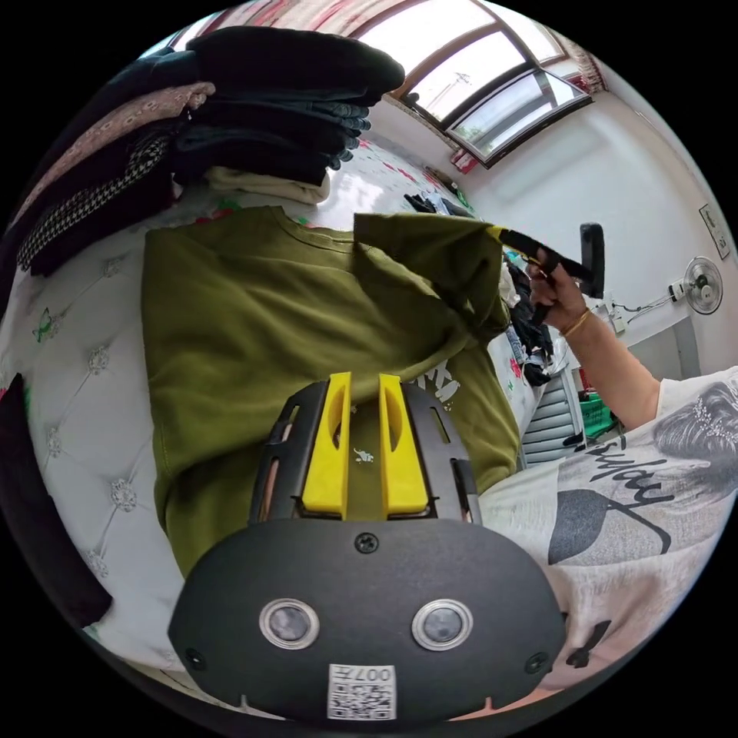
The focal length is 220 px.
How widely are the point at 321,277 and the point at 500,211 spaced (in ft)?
8.766

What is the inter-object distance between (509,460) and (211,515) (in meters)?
0.608

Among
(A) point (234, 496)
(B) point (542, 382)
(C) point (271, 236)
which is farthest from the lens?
(B) point (542, 382)

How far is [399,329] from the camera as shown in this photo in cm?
41.2

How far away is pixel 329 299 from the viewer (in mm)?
346

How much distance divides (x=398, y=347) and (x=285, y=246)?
0.963 ft

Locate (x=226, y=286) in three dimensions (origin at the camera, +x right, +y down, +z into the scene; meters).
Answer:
(-0.197, -0.118, 0.239)

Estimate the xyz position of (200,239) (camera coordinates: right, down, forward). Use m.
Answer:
(-0.290, -0.227, 0.253)

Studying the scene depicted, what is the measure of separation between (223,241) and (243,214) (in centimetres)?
8.6

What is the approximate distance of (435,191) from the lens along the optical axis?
135.3 cm

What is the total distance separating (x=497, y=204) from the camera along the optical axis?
1.751 meters

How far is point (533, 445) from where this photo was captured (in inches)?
78.83

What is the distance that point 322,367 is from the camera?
0.990 feet

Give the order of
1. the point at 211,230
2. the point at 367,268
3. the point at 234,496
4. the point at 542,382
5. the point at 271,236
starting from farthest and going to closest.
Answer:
1. the point at 542,382
2. the point at 367,268
3. the point at 271,236
4. the point at 211,230
5. the point at 234,496

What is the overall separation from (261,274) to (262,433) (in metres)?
0.244

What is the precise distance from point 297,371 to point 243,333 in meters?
0.087

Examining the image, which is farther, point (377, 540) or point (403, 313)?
point (403, 313)

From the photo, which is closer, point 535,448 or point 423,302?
point 423,302

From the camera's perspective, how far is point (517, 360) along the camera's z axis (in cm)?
84.3

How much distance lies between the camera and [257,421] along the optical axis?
21.2 cm

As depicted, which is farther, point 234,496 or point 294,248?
point 294,248

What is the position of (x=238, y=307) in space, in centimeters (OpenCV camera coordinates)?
(-17.1, -8.5, 23.9)

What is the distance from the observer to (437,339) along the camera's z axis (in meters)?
0.456
